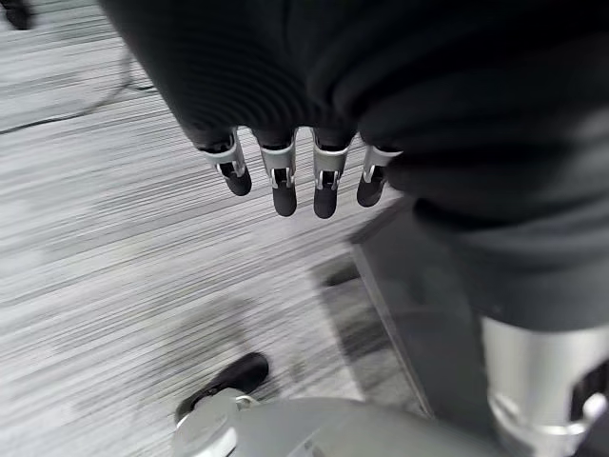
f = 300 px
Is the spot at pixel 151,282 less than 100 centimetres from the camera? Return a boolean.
true
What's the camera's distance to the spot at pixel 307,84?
~6 centimetres
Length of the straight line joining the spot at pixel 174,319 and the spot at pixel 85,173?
~33 centimetres
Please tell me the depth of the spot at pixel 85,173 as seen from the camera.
~58 centimetres
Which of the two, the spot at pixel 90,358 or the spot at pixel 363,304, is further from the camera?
the spot at pixel 363,304
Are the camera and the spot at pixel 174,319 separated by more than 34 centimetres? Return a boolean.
true
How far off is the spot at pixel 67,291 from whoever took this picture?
~53 centimetres
